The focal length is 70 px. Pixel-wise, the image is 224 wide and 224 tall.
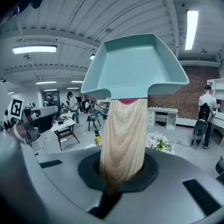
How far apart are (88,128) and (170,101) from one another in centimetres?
385.1

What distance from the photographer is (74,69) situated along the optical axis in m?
2.900

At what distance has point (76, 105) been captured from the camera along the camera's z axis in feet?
10.664

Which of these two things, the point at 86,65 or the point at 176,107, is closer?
the point at 176,107

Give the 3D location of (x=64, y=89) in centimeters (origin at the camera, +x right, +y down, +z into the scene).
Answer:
(-479.0, -211.9, 579.9)

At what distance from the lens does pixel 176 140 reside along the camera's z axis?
4.340ft

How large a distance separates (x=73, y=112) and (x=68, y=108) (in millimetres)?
630

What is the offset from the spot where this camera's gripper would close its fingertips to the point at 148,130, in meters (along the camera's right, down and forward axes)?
(1.339, 0.678, 2.089)

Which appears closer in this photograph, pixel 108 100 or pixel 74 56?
pixel 74 56

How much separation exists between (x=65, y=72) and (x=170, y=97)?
5.613m

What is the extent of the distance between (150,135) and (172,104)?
111.55 inches

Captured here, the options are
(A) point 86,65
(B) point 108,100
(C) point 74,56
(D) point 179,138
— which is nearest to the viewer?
(D) point 179,138

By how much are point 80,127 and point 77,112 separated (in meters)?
0.819

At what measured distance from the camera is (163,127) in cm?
216.9

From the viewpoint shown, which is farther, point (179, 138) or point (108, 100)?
point (108, 100)

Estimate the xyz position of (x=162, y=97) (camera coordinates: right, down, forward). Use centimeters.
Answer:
(220.6, -65.5, 239.9)

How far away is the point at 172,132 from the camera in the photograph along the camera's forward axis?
5.835 feet

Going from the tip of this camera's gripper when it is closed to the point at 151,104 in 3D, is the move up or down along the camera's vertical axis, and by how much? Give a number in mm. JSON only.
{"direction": "up", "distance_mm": 442}

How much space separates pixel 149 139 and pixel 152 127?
2429 mm

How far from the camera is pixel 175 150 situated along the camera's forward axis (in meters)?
1.029

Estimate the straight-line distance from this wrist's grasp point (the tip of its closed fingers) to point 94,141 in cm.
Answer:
218.2

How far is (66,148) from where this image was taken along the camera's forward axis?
166.0 centimetres

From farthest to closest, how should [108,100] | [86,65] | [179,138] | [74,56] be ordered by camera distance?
1. [108,100]
2. [86,65]
3. [74,56]
4. [179,138]

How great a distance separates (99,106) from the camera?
4950 mm

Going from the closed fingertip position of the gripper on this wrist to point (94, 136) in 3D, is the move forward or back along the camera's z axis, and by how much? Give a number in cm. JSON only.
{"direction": "forward", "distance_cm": 221.3}

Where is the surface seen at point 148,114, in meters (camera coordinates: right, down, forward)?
(1.530, 0.108, 2.523)

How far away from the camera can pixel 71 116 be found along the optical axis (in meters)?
2.494
